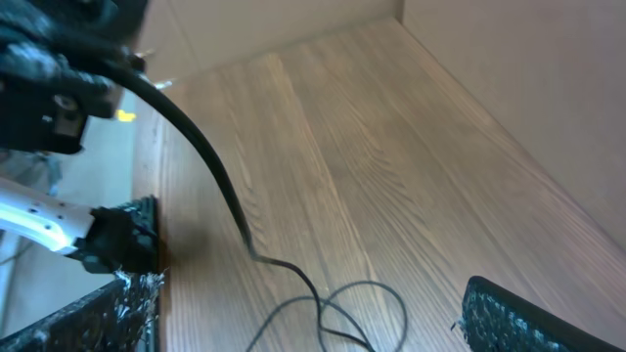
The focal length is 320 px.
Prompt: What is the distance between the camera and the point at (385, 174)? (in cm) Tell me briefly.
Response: 64.1 cm from the camera.

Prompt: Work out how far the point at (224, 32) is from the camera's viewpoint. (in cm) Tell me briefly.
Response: 89.7 cm from the camera.

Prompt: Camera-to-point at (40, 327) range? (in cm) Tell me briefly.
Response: Estimated at 6.2 cm.

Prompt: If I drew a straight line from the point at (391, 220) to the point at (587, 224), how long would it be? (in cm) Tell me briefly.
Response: Roughly 32.2 cm in a straight line.

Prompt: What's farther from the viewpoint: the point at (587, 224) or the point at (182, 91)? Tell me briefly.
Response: the point at (182, 91)

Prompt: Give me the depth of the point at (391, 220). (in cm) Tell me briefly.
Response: That's 58.1 cm.

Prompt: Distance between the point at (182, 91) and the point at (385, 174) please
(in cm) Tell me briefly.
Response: 62.3 cm

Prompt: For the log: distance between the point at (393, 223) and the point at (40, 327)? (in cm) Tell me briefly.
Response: Somewhere around 55.7 cm.

